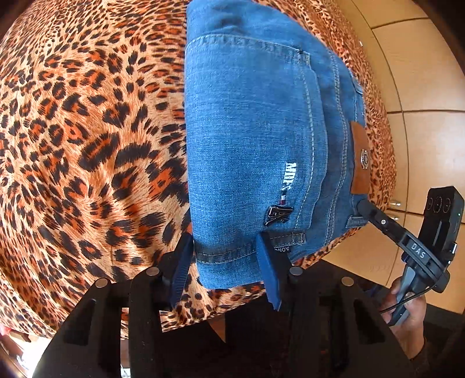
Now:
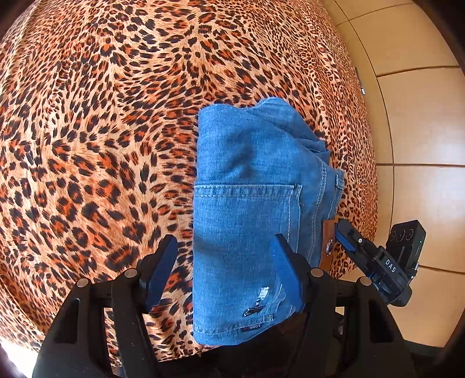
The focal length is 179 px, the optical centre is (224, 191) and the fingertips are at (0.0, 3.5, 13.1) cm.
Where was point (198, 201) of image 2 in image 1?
[187, 56]
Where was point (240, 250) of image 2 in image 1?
[244, 96]
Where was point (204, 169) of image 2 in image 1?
[194, 30]
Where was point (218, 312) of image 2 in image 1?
[227, 211]
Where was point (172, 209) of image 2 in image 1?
[161, 87]
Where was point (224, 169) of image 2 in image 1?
[214, 25]
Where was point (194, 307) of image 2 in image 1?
[191, 212]
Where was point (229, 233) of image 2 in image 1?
[226, 75]
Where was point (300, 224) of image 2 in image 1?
[320, 91]
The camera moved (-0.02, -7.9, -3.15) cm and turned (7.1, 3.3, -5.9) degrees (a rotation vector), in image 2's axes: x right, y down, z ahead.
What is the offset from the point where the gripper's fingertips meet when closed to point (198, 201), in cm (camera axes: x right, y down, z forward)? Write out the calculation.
Match in image 1: (187, 56)
Lens distortion: too large to triangulate
Depth ~ 12.2 cm
Right of the camera = (x - centre x) * depth / focal length = (198 - 224) * 12.2 / 179 = -1.8 cm
Down from the camera = (y - centre y) * depth / focal length = (201 - 191) * 12.2 / 179 = 0.7 cm
From the fingertips = (right, down, depth) - fingertips = (-1.8, 0.7, 12.2) - (0.0, 3.5, 13.1) = (-1.8, -2.8, -0.9) cm
Between the fingers? no
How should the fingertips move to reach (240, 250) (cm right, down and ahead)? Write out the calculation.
Match in image 1: (244, 96)
Lens distortion: significant, but it mostly cancels in the depth
With the camera's turn undone = (244, 96) rotated by (-7.1, -3.3, 5.9) degrees = (241, 125)
Parallax in y = 125 - 250 = -125 px
Pixels from centre = 125 - 191 = -66 px
Depth = (focal length * move down - pixels from centre * move ahead) / parallax = (179 * (-7.9) - (-66) * (-3.15)) / (-125) = (-1414.1 - 207.9) / (-125) = -1622 / (-125) = 13.0 cm
Right of the camera ~ 1.2 cm
Down from the camera ~ 4.5 cm
From the fingertips = (right, down, depth) - fingertips = (1.2, 4.5, 13.0) - (0.0, 3.5, 13.1) = (1.2, 1.0, -0.1) cm
Between the fingers? yes
